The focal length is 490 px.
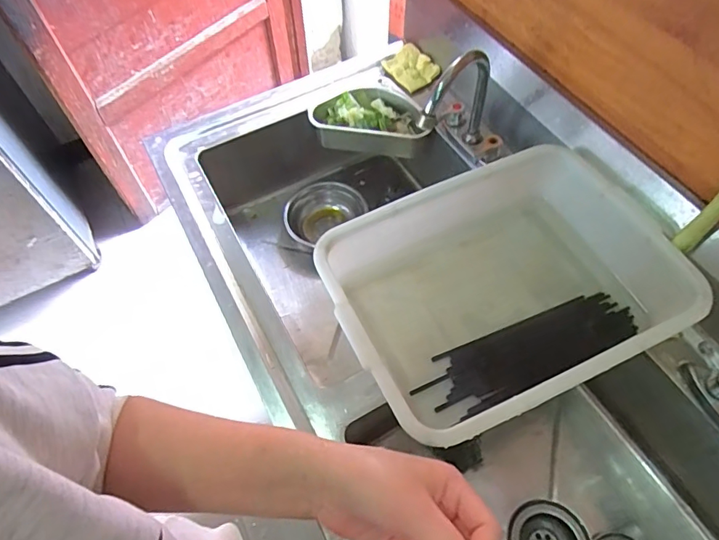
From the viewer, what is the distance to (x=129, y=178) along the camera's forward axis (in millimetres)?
1471

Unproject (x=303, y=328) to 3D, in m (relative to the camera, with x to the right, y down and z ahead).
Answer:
(-0.101, 0.104, 0.860)

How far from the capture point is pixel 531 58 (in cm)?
76.3

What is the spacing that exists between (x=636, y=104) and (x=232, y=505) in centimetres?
66.4

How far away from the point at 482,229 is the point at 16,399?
23.97 inches

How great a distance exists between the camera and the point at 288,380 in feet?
2.052

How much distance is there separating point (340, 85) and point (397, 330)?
505 millimetres

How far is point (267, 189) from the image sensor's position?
101.2cm

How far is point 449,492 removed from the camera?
0.997 feet

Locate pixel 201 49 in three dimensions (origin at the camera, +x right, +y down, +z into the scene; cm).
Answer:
(-46.4, -64.4, 140.2)

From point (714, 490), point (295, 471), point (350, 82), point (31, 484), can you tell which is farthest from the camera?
point (350, 82)

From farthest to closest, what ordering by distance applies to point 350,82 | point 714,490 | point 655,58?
point 350,82 > point 714,490 > point 655,58

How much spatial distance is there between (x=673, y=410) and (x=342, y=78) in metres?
0.758

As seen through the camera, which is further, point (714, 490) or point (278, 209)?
point (278, 209)

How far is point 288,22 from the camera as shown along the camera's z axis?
161.5 centimetres

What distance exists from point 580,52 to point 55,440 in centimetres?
73.7

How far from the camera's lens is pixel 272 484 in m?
0.319

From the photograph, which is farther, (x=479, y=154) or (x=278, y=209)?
(x=278, y=209)

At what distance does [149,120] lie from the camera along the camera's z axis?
55.57 inches

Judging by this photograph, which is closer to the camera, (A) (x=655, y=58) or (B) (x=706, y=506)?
(A) (x=655, y=58)

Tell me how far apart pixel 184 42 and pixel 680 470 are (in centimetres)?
148.3

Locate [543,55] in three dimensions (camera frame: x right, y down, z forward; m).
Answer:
(0.274, -0.320, 0.733)

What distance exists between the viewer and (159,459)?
334mm
